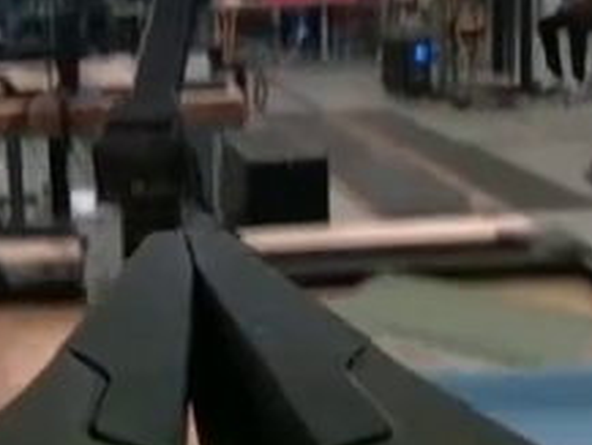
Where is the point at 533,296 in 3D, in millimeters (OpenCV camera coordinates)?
(186, 57, 783)

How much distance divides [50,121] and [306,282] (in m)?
1.075

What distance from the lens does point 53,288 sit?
75.5cm

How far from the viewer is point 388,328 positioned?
0.707 meters

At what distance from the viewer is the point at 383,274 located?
82.7 cm

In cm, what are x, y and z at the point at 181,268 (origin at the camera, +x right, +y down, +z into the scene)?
(-1.3, 0.5, 9.7)

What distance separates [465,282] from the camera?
2.742ft

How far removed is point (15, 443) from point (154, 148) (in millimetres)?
692

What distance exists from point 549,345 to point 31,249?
46.4 cm

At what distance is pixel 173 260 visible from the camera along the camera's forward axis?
3.85 inches

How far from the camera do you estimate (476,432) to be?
0.067 m

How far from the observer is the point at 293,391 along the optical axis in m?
0.071

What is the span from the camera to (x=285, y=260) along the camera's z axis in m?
0.830

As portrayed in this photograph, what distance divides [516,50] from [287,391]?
5.659 meters

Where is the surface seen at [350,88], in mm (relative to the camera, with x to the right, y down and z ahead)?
(303, -801, 5380)

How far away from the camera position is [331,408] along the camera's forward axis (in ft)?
0.226
